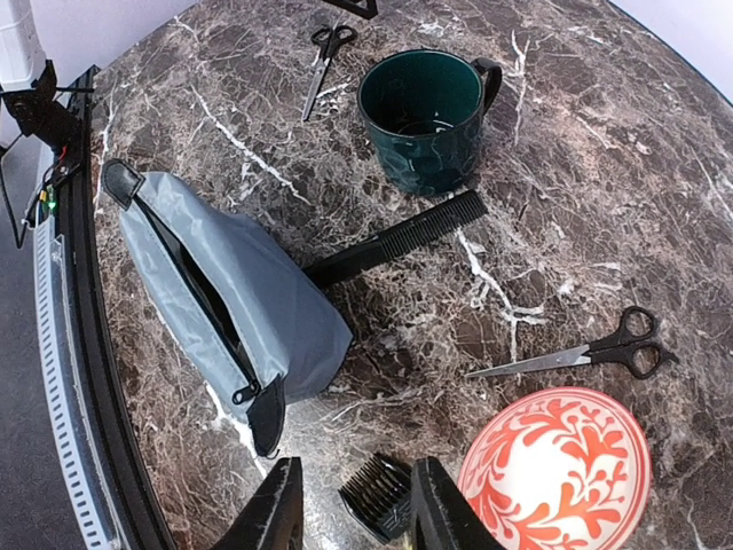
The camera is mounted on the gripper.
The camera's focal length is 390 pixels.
**please estimate depth for pixel 175,118
[a] 16 centimeters
[b] 26 centimeters
[c] 43 centimeters**
c

**please estimate depth for the clipper at 377,496
[a] 12 centimeters
[b] 48 centimeters
[c] 24 centimeters**
c

**please estimate depth for the comb at 395,241
[a] 57 centimeters
[b] 30 centimeters
[c] 110 centimeters**
b

**please estimate depth for the plate at 556,470
[a] 209 centimeters
[b] 45 centimeters
[c] 21 centimeters
[d] 97 centimeters**
c

